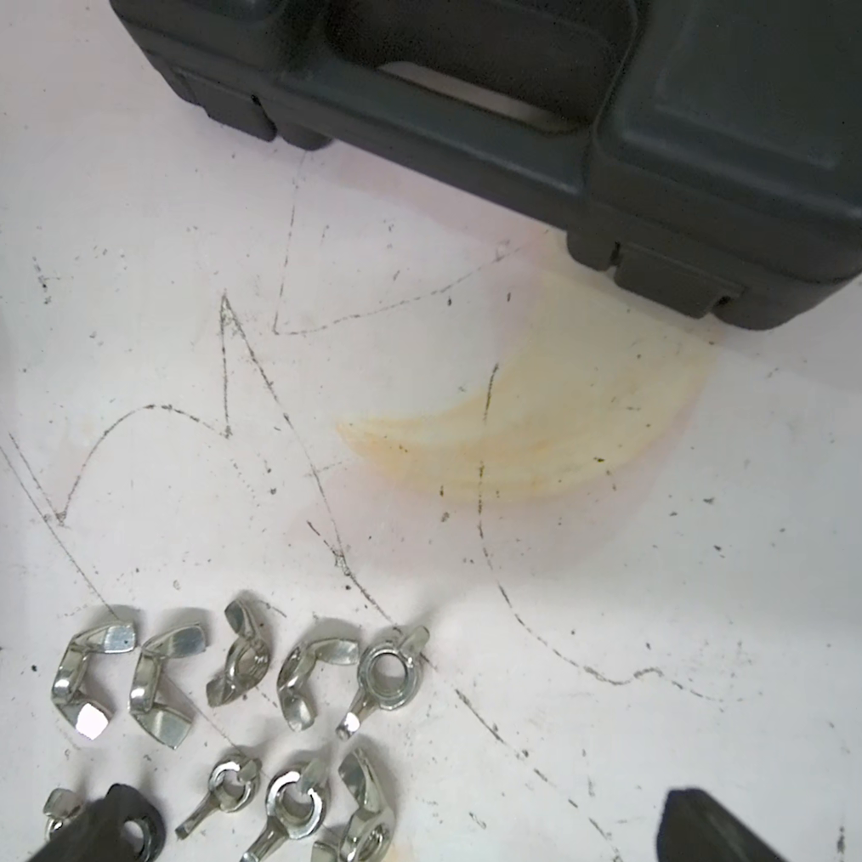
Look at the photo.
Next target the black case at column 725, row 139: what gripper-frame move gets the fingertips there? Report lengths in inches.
right 2.8, up 3.8 and forward 3.2

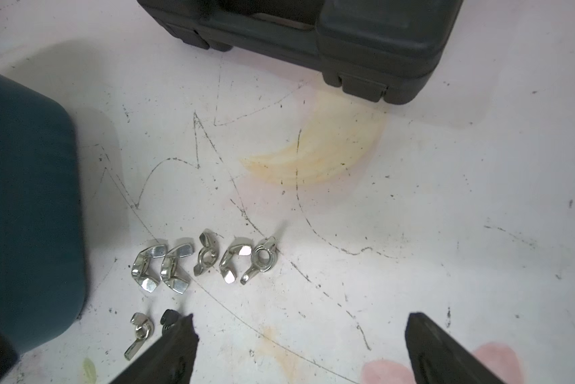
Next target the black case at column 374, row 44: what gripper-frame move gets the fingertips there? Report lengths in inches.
right 1.5, up 4.0 and forward 3.2

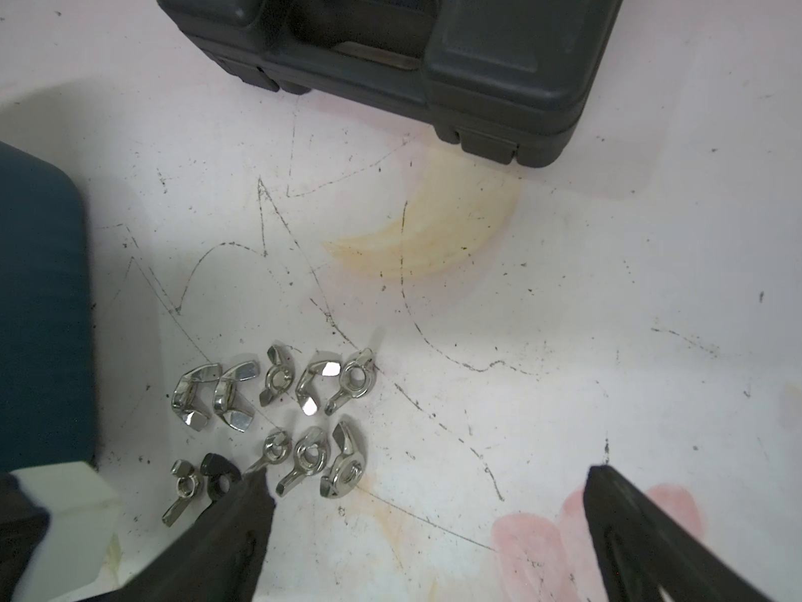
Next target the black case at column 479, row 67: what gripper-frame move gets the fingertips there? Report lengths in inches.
right 0.8, up 4.1 and forward 3.9

